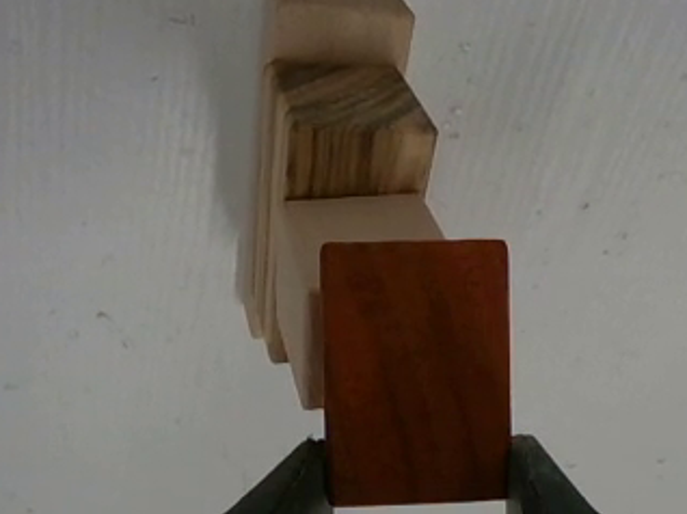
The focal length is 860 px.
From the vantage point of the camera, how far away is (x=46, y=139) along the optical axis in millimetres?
202

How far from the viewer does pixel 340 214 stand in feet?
0.55

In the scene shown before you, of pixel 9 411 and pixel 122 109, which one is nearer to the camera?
pixel 122 109

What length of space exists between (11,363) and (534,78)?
0.510ft

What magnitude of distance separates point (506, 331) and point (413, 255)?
19 millimetres

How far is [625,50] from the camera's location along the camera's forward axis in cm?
22.0

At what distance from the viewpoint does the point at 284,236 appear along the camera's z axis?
0.550ft

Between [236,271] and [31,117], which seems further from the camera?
[236,271]

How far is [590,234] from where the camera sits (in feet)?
0.83

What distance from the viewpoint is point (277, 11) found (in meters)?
0.18

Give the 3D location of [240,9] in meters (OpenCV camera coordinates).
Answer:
(-0.021, -0.053, 0.194)

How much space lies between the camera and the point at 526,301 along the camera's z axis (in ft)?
0.87

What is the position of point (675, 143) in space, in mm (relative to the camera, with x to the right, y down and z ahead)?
(96, -33, 241)

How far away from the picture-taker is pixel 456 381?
0.13m

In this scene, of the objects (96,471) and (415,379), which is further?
(96,471)

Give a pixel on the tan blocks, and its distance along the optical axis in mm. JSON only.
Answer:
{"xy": [340, 126], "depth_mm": 167}

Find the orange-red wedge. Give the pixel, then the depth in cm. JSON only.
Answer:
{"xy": [415, 374], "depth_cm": 13.4}

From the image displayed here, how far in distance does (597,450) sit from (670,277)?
0.08m

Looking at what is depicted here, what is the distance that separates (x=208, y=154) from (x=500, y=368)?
0.347 feet
